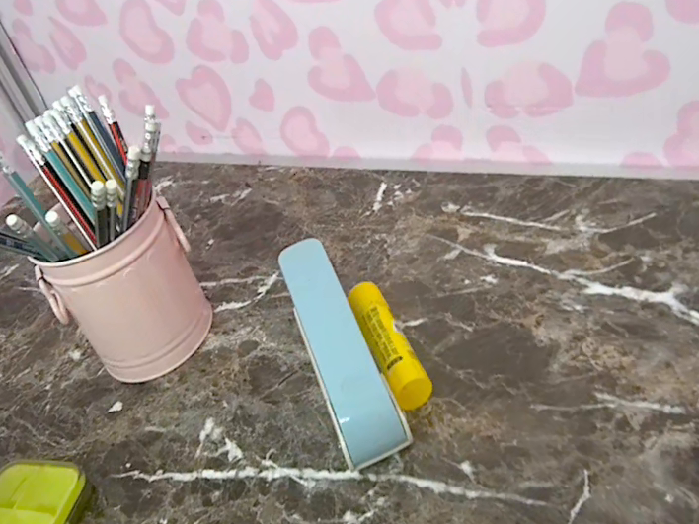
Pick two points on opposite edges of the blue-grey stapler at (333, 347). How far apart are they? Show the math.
Physical span ≈ 14.8 cm
Edge pixels: (288, 247), (383, 457)
Span in pixels = √((383 - 288)² + (457 - 247)²) = 230 px
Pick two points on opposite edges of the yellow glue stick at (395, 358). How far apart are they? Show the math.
Physical span ≈ 9.4 cm
Edge pixels: (355, 287), (422, 405)
Span in pixels = √((422 - 355)² + (405 - 287)²) = 136 px
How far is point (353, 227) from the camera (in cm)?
57.7
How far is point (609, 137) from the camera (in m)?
0.56
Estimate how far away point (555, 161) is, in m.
0.60
